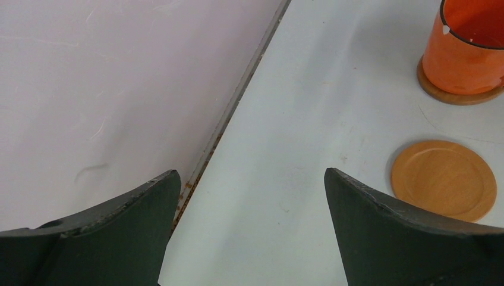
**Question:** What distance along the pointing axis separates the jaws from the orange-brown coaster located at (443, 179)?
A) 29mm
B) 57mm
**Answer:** B)

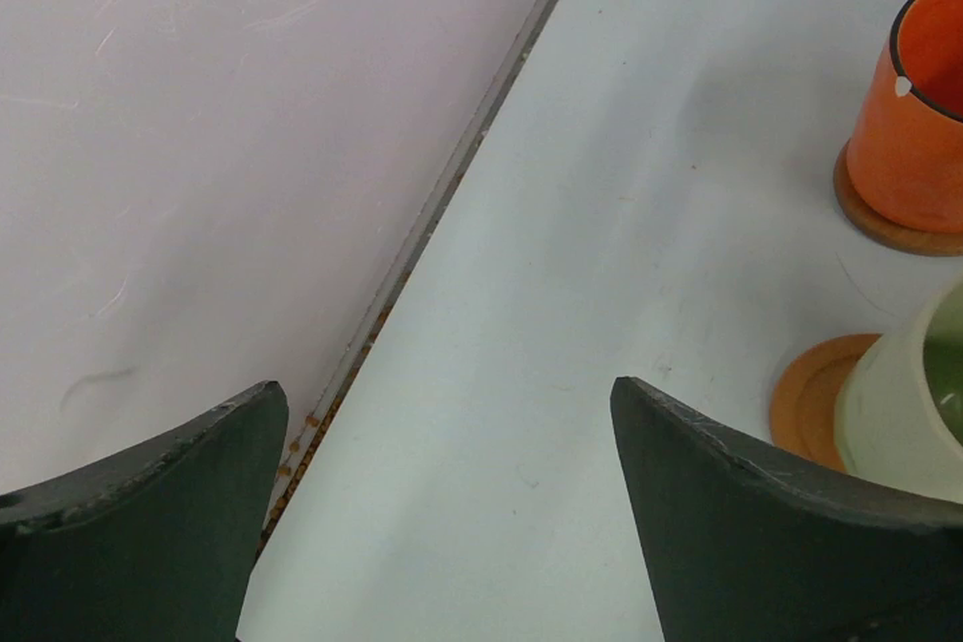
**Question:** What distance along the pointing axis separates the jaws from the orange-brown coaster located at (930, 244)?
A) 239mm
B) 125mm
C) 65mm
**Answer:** B)

